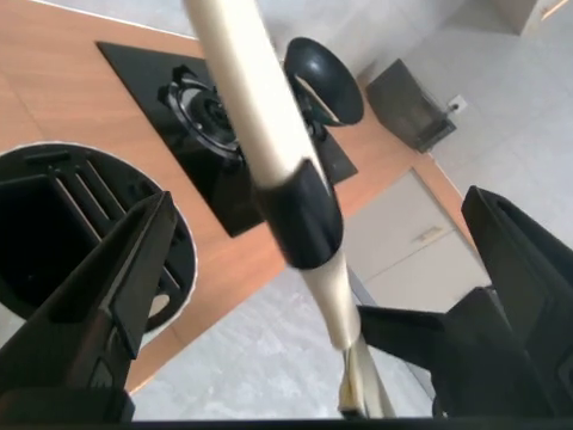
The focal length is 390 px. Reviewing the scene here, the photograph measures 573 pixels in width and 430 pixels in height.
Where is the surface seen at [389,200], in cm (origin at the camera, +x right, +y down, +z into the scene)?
(47.4, -6.8, 178.9)

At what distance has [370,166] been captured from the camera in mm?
1253

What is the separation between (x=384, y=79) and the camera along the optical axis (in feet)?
5.27

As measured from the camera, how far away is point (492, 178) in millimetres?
1615

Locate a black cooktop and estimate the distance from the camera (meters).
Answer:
(198, 108), 0.731 meters

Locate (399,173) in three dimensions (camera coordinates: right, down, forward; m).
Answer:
(0.409, -0.150, 1.412)

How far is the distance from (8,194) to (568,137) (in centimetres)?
177.5

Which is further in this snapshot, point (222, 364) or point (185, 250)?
point (222, 364)

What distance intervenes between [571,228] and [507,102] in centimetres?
56.3

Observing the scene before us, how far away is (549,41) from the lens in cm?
142.8

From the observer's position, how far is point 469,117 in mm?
1611

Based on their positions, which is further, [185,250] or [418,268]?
[418,268]

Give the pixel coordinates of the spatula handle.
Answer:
(269, 155)

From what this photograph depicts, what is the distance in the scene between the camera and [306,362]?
1.84 metres

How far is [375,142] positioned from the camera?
141.5 centimetres

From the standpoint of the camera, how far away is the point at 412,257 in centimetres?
182.5

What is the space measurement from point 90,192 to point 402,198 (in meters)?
1.64

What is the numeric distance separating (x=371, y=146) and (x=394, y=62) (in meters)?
0.48

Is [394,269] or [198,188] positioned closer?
[198,188]
